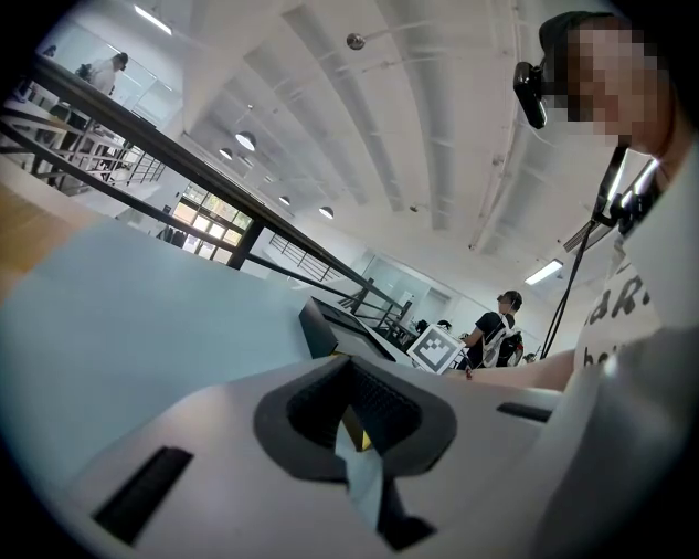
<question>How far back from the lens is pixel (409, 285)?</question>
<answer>In camera coordinates, pixel (409, 285) has a depth of 6.08 metres.</answer>
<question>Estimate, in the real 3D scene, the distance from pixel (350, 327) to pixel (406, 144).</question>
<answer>The distance from pixel (350, 327) to pixel (406, 144) is 3.95 metres.</answer>
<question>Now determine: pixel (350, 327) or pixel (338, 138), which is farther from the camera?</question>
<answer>Seen from the camera, of pixel (350, 327) and pixel (338, 138) the further one is pixel (338, 138).</answer>
